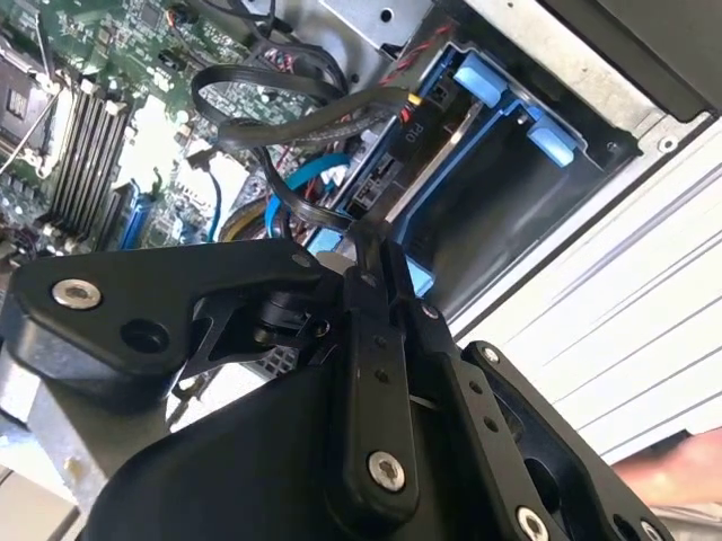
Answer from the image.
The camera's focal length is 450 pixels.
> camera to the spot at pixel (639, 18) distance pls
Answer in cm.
11.7
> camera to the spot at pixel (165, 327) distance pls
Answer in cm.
7.3
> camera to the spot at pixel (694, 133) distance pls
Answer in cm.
12.7
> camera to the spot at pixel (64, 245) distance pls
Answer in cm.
38.6
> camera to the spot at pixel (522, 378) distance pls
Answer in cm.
11.0
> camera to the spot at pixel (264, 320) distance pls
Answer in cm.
10.8
